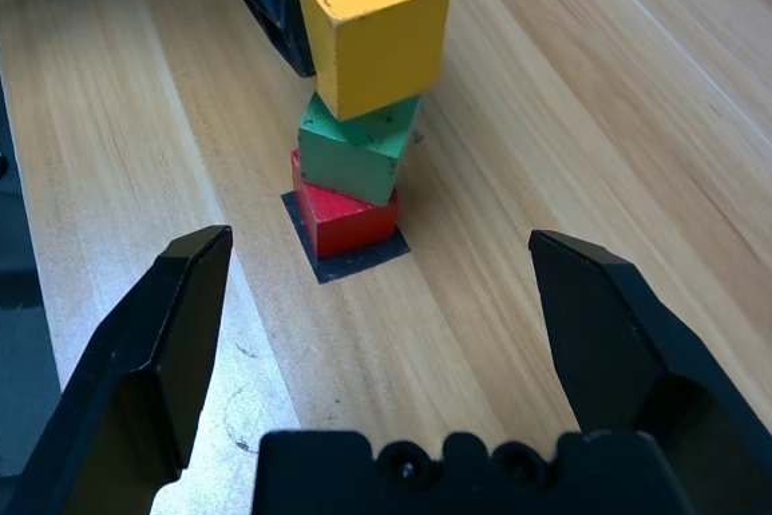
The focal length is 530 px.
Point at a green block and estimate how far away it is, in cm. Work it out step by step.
Location: (351, 157)
Endpoints: (303, 120), (403, 152)
Apparent size = sqrt((403 - 303)^2 + (152 - 120)^2) = 105 px
Actual size ≈ 4.0 cm
Depth = focal length * actual size / apparent size = 530 * 4.0 / 105 = 20.2 cm
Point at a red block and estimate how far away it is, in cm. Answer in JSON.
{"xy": [341, 224], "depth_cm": 23.7}
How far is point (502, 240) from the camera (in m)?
0.27
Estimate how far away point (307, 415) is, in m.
0.23
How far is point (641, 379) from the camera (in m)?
0.08
